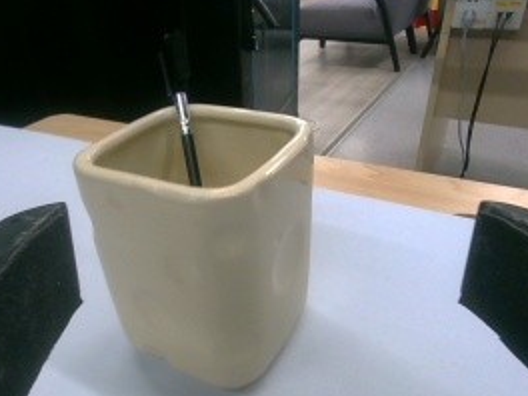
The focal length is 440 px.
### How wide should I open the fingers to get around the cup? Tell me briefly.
9.6 cm, roughly.

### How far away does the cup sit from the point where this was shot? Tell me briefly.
That's 15.1 cm.

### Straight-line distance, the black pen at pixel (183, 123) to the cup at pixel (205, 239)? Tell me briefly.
Just about 8.2 cm.

